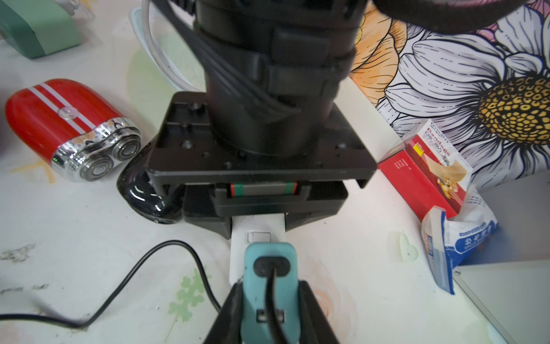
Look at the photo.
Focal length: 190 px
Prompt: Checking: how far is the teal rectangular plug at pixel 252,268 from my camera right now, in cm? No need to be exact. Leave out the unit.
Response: 9

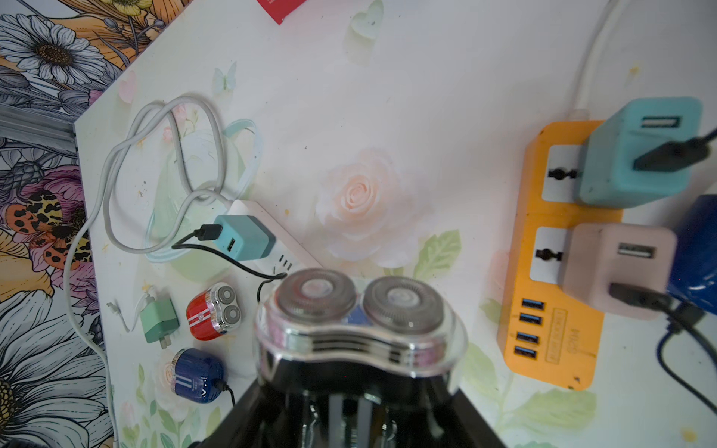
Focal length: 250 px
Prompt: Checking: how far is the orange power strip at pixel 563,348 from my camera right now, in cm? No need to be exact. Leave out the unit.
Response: 16

